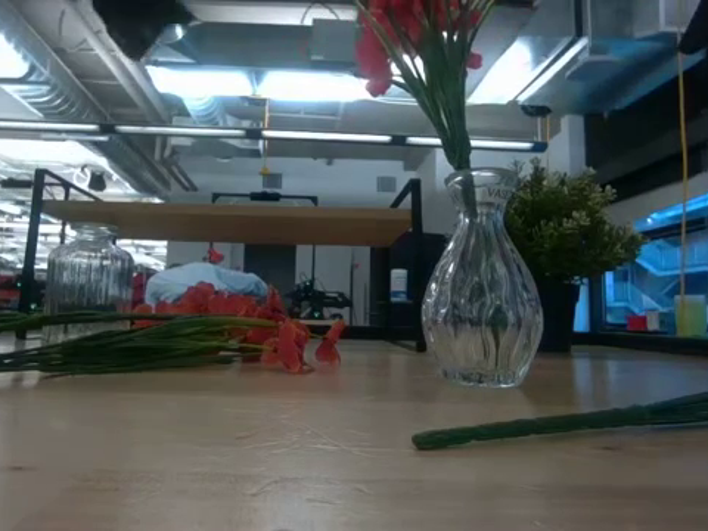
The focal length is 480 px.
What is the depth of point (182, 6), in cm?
33.7
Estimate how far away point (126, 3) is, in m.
0.351
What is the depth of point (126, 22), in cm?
36.2
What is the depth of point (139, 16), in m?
0.348
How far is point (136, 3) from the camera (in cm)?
34.8
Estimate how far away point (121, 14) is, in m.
0.351
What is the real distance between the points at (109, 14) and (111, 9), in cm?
0.4
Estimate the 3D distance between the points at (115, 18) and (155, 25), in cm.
6.6
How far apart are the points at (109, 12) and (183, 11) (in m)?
0.062
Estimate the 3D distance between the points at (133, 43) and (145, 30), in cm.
1.5
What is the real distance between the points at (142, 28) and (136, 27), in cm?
0.6
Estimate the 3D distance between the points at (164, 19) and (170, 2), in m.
0.012
